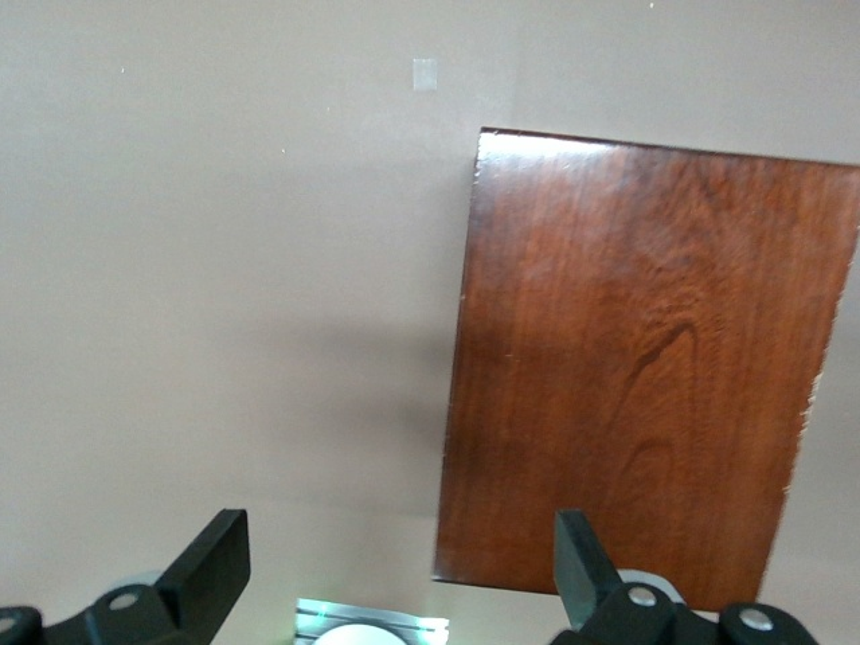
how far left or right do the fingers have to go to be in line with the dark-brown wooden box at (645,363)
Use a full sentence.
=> Measured sideways from the fingers, the position of the dark-brown wooden box at (645,363) is 15.9 cm to the right.
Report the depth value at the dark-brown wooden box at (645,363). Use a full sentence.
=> The z-distance from the camera to the dark-brown wooden box at (645,363) is 36.7 cm.
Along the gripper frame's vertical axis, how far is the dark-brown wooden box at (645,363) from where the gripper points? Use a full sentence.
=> In the tool frame, the up-or-down offset from the tool line to the dark-brown wooden box at (645,363) is 2.0 cm up.
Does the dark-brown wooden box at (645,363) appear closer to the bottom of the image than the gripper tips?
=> No.
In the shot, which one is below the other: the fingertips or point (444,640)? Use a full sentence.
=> In the shot, point (444,640) is below the fingertips.
